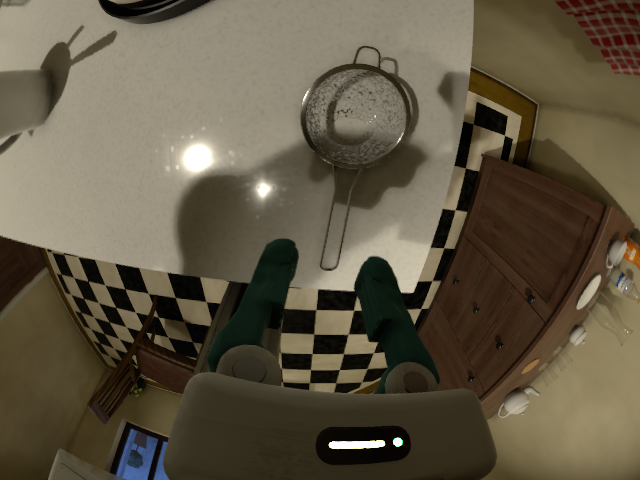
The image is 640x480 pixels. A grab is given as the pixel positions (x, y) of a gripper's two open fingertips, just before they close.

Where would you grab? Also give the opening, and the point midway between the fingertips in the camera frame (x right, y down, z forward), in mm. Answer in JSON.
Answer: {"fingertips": [[288, 114], [403, 147]], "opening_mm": 89, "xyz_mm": [21, -80, 163]}

